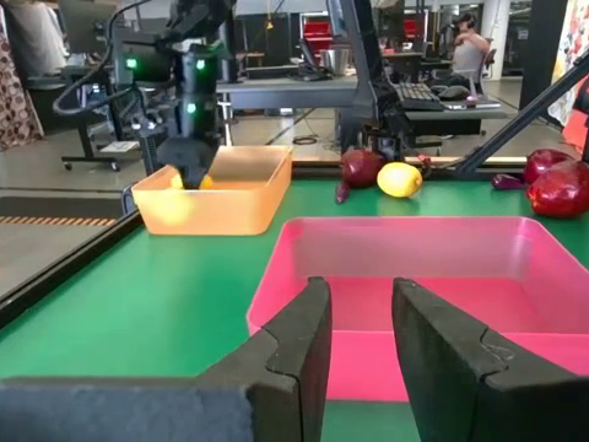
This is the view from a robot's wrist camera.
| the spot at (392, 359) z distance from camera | 0.257 m. |
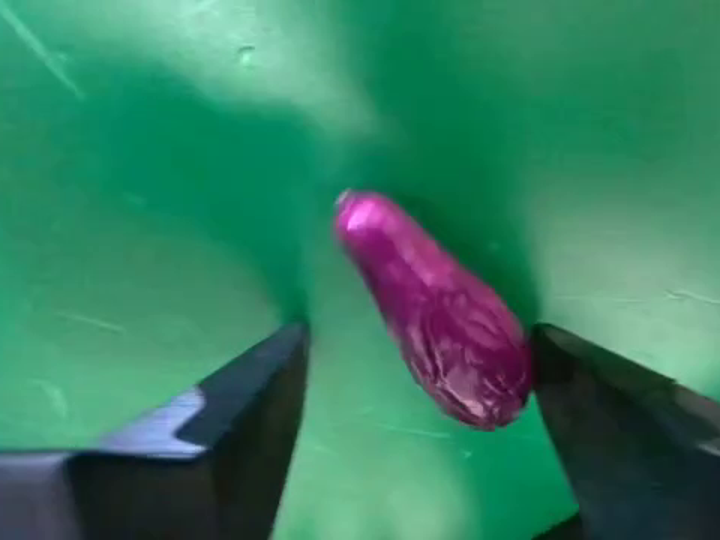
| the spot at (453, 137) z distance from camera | 0.091 m. |
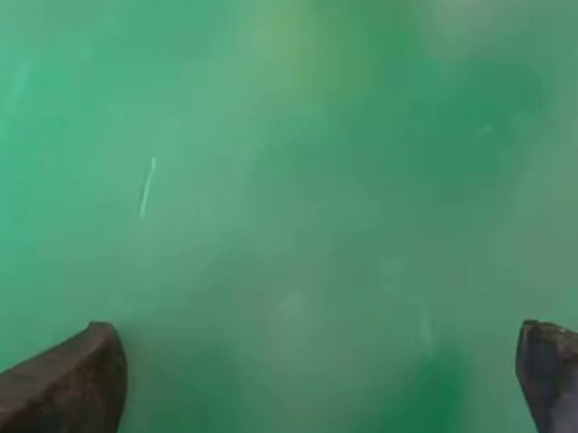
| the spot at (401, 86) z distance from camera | 0.135 m. |
